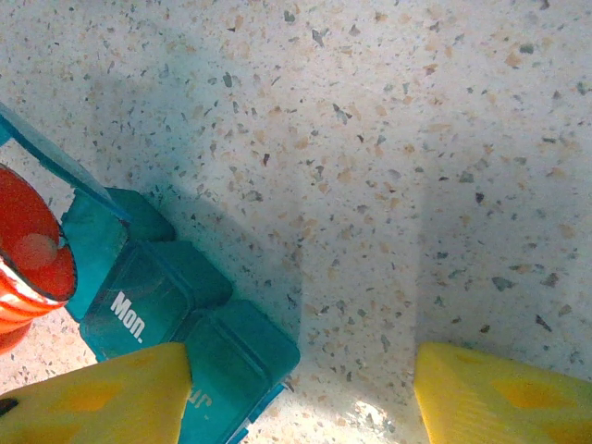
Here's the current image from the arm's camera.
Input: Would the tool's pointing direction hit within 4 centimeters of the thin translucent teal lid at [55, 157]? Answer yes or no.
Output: No
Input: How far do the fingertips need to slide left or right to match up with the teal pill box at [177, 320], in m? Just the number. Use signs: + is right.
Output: -0.034
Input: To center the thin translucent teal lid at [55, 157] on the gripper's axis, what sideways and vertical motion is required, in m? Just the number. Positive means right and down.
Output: (-0.068, -0.045)
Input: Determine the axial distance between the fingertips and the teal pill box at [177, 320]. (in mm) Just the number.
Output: 7
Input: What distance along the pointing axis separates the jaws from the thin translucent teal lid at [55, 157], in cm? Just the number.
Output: 2.8
